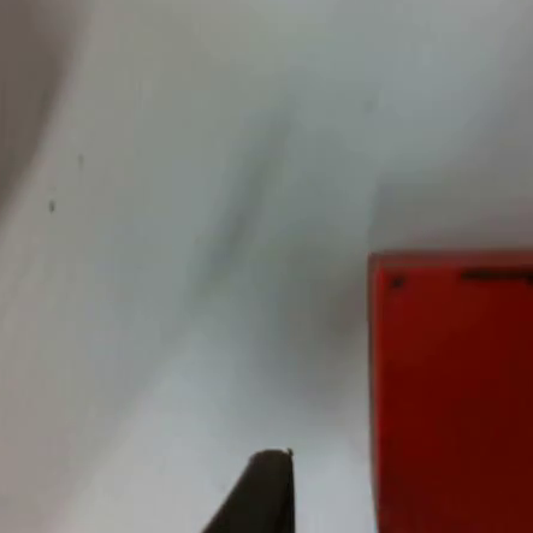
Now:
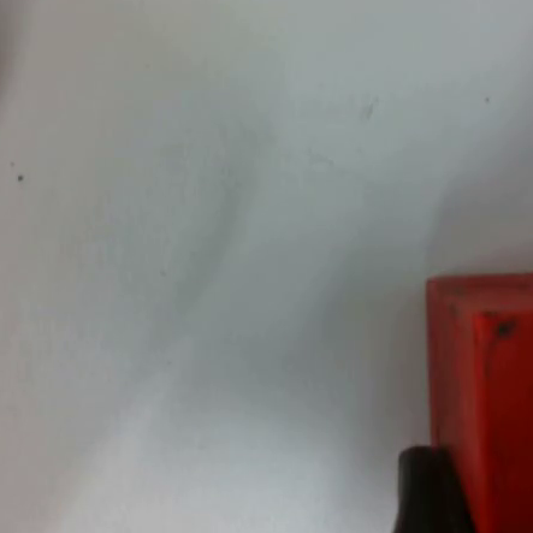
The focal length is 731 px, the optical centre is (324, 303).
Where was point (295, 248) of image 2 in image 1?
[308, 223]
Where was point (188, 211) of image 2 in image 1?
[219, 191]
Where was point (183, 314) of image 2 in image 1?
[214, 278]
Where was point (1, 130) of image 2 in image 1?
[64, 123]
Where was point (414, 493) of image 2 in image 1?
on the gripper
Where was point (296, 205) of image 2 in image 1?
[309, 186]
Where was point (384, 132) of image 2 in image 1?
[383, 126]
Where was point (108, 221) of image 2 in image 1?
[152, 200]
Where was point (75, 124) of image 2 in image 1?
[125, 119]
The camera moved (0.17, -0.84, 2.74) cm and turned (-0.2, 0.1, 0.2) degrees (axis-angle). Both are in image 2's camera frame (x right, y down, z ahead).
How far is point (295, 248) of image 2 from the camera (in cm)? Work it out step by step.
In image 1: (308, 223)
Lens distortion: small
Corrected for the turn = (308, 223) rotated by (0.2, -0.1, -0.2) degrees = (306, 220)
Disparity in y = 220 - 248 = -28 px
Pixels from centre = 220 - 303 = -83 px
Depth = (focal length * move down - pixels from centre * move ahead) / disparity = (731 * (-0.84) - (-83) * 2.74) / (-28) = (-614.04 - (-227.42)) / (-28) = -386.62 / (-28) = 13.8 cm
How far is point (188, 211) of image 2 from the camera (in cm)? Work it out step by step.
In image 1: (219, 191)
Lens distortion: small
Corrected for the turn = (219, 191) rotated by (0.2, -0.1, -0.2) degrees = (217, 189)
Disparity in x = 217 - 188 = 29 px
Pixels from centre = 217 - 324 = -107 px
Depth = (focal length * move right - pixels from centre * move ahead) / disparity = (731 * 0.17 - (-107) * 2.74) / 29 = (124.27 - (-293.18)) / 29 = 417.45 / 29 = 14.4 cm
